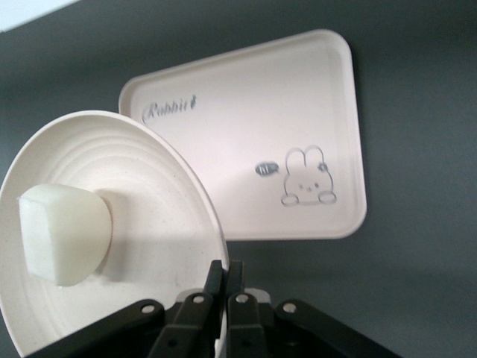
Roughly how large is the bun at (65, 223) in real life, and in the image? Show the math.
True size ≈ 6.0 cm
Edge pixels: (63, 185), (70, 286)
Size in pixels = √((70 − 63)² + (286 − 185)²) = 101 px
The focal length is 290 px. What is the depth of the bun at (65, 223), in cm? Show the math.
Distance = focal length × true size / size in pixels = 290 × 6.0 / 101 = 17.2 cm
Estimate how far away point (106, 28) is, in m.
0.422
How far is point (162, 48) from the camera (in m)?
0.388
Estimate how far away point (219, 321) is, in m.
0.133
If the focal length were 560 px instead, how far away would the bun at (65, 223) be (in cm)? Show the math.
Distance = focal length × true size / size in pixels = 560 × 6.0 / 101 = 33.3 cm
